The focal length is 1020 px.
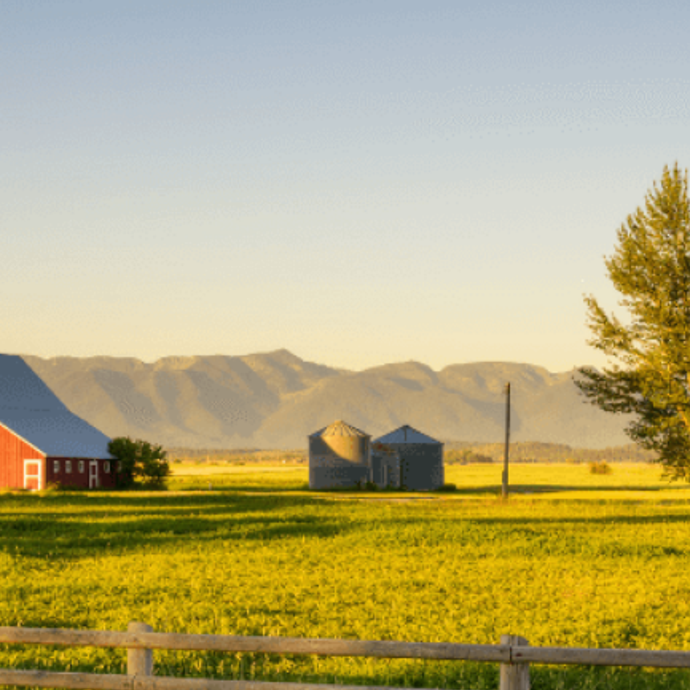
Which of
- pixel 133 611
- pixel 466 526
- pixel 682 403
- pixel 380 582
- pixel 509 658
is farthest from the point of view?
pixel 682 403

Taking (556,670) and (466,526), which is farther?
(466,526)

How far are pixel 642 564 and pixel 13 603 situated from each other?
16.7 meters

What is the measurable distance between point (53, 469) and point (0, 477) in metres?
3.36

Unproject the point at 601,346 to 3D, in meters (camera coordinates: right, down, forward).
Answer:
(13.94, 0.18, 57.67)

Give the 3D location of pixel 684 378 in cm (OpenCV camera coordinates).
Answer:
(1816, 191, 5703)

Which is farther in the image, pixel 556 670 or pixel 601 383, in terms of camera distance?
pixel 601 383

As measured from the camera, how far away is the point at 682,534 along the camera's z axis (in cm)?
3779

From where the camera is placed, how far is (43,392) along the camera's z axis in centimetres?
6777

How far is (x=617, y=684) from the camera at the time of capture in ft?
39.0

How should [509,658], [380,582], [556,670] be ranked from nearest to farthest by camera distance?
[509,658]
[556,670]
[380,582]

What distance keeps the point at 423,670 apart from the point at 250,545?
1860cm

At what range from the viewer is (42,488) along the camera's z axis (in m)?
58.6

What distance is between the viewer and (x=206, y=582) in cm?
2123

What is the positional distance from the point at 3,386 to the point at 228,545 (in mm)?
39436

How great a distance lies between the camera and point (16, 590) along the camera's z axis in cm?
1939

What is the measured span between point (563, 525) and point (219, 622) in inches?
1157

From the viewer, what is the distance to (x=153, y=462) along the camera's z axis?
69381 millimetres

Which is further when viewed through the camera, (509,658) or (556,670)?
(556,670)

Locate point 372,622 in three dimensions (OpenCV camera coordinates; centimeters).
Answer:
(43, 448, 1634)

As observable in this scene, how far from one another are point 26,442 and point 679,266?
125ft

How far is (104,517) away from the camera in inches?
1617

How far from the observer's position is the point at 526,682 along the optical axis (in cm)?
774
